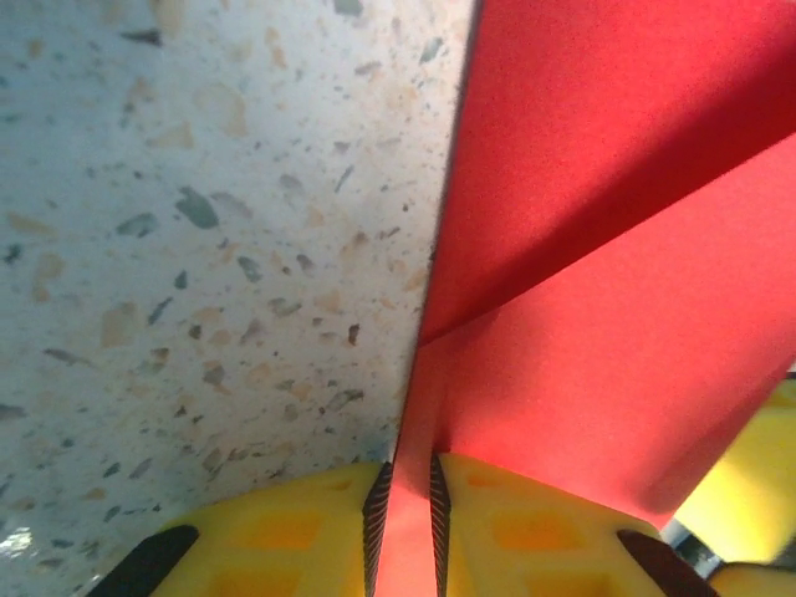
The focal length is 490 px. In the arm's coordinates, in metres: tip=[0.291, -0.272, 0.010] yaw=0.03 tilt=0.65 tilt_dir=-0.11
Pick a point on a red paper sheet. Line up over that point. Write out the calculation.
Red paper sheet: at (610, 323)
Spot straight below the gripper: (404, 475)
Offset right in the picture ≈ 0.043 m
Offset up in the picture ≈ 0.023 m
Picture right, in the arm's axes = (cos(yaw), sin(yaw)) = (cos(0.03), sin(0.03)) = (1.000, 0.030)
Picture up, in the arm's axes = (-sin(yaw), cos(yaw)) = (-0.030, 1.000)
Move = offset right × picture right + offset up × picture up = 0.043 × (1.000, 0.030) + 0.023 × (-0.030, 1.000) = (0.042, 0.024) m
New position = tip + move = (0.291, -0.272) + (0.042, 0.024) = (0.333, -0.248) m
Length of the move = √(0.042² + 0.024²) = 0.048 m
Lined up before the move (within 0.02 m)? 0.048 ≥ 0.02, so no
